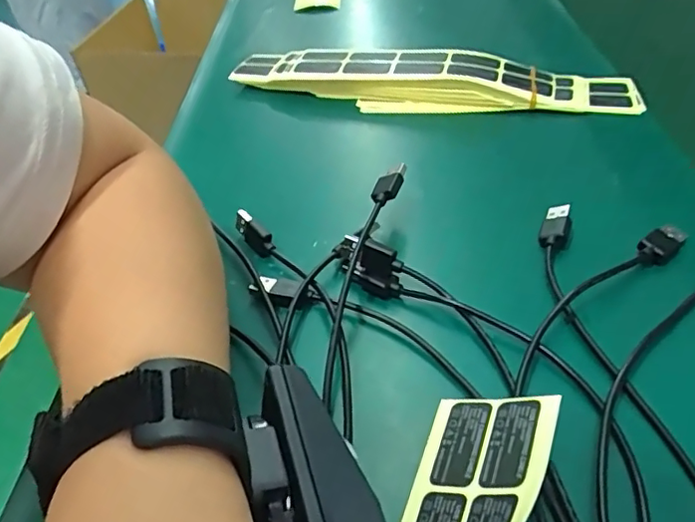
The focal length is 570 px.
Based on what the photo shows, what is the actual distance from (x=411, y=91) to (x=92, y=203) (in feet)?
0.85

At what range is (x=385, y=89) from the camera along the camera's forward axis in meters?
0.42

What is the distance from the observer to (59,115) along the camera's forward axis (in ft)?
0.70

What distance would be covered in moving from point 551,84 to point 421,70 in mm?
94

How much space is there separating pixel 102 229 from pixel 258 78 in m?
0.27

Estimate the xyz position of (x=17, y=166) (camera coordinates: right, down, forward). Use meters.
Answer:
(-0.117, -0.033, 0.200)

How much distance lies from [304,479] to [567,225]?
20.4 centimetres

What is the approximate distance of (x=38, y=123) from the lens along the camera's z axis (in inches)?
8.10

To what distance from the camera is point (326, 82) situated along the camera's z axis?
0.43 m

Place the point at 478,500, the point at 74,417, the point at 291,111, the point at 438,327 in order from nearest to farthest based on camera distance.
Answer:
the point at 74,417 < the point at 478,500 < the point at 438,327 < the point at 291,111

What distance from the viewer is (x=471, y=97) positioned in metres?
0.40

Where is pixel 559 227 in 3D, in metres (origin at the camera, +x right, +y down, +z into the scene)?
(0.113, -0.018, 0.304)

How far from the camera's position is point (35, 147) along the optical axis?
0.20 m

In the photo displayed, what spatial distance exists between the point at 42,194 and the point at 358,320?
14.7 centimetres

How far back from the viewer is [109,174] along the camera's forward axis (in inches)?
9.40

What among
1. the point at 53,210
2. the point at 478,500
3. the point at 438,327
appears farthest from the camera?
the point at 438,327

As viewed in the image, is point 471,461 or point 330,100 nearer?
point 471,461

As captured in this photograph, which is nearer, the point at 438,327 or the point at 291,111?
the point at 438,327

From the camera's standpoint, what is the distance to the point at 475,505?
19.3 centimetres

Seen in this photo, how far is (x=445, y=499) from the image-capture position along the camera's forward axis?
0.20 m

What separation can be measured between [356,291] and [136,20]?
1314 millimetres

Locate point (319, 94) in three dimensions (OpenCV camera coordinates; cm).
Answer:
(-2.2, -13.1, 44.7)

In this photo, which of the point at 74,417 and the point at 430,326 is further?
the point at 430,326
